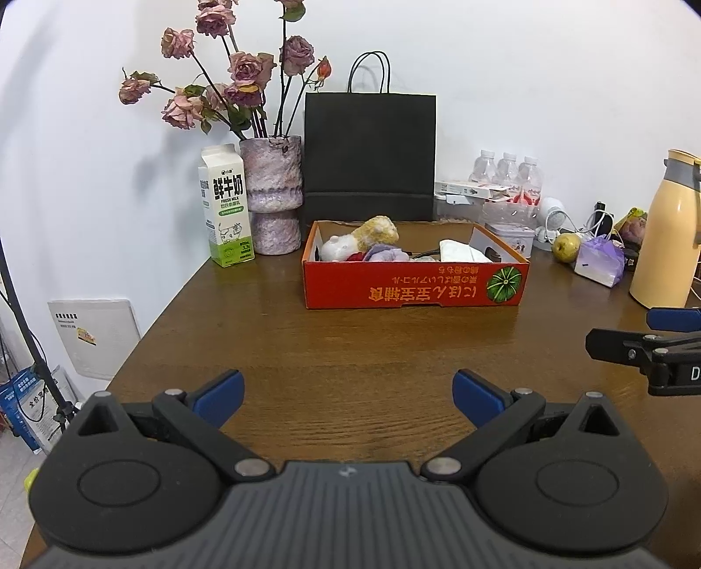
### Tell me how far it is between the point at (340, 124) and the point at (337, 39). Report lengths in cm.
Around 24 cm, point to point.

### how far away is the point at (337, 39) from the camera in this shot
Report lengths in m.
Roughly 0.56 m from the viewpoint.

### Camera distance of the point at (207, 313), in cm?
Estimated at 44 cm.

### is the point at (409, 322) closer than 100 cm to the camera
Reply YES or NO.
YES

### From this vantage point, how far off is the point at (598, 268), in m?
The camera is 0.52 m from the point at (598, 268).

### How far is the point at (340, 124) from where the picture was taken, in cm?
56 cm, roughly.

